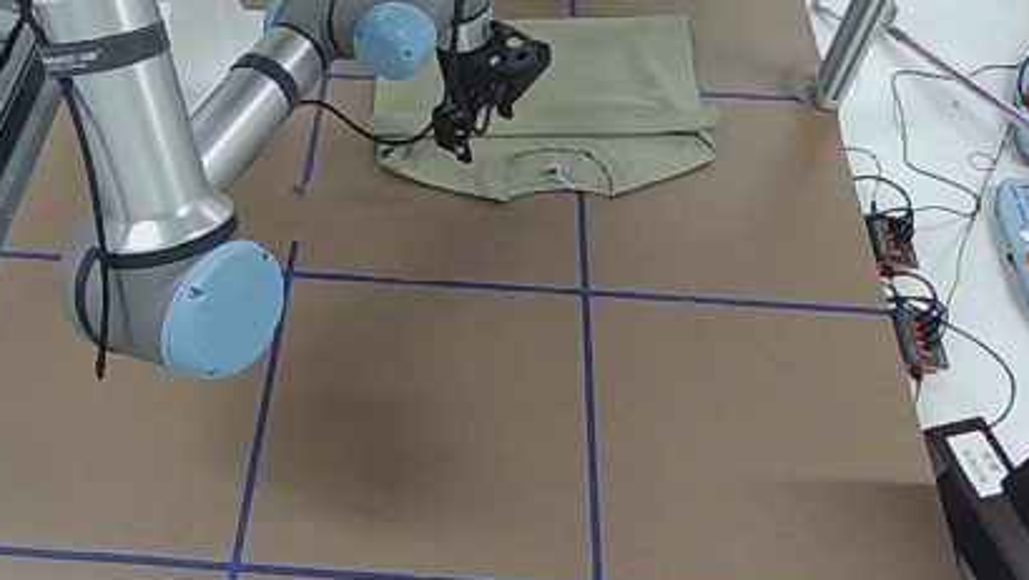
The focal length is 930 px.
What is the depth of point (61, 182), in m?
1.346
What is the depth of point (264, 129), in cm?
95.5
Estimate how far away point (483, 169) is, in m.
1.362
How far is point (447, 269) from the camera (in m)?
1.256
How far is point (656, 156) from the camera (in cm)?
137.8
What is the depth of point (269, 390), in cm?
114.9
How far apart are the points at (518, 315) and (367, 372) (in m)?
0.214
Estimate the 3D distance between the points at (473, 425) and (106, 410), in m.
0.447
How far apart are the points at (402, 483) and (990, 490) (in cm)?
70.1
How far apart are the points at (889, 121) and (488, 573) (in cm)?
109.1
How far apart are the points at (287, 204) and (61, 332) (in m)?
0.351
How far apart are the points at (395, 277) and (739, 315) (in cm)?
45.6
